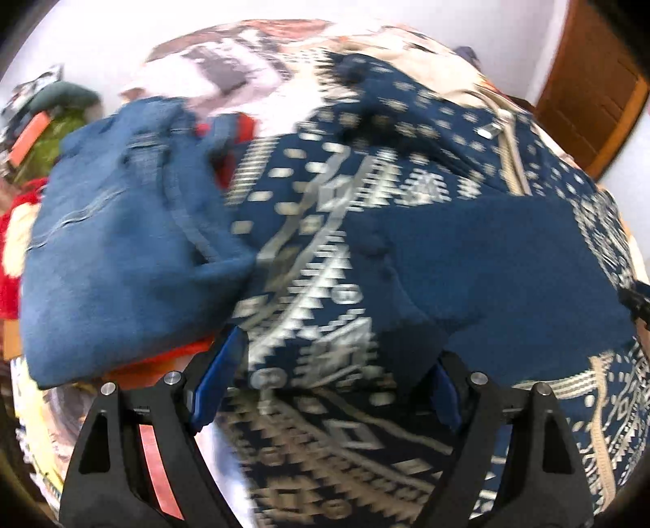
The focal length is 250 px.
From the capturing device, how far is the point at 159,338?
0.094 metres

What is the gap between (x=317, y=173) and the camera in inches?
5.55

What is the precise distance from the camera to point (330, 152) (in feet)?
0.486

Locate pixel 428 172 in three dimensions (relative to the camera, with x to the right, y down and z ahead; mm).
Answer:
(73, -64, 158)

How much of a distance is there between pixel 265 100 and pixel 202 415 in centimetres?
40.0

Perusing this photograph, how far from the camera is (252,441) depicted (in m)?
0.103

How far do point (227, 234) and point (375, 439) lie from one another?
0.120 meters

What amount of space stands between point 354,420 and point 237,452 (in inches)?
2.84

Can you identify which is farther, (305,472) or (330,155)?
(330,155)

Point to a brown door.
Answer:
(593, 81)

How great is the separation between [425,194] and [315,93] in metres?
0.268

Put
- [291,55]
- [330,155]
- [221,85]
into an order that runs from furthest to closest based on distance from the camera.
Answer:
[291,55] → [221,85] → [330,155]

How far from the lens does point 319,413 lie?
10.5 centimetres

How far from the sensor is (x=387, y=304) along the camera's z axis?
0.393ft

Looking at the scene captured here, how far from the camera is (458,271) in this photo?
0.415ft

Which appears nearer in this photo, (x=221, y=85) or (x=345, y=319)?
(x=345, y=319)

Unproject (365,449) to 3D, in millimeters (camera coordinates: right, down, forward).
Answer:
(18, 84, 89)

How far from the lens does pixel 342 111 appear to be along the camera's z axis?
15.3 centimetres
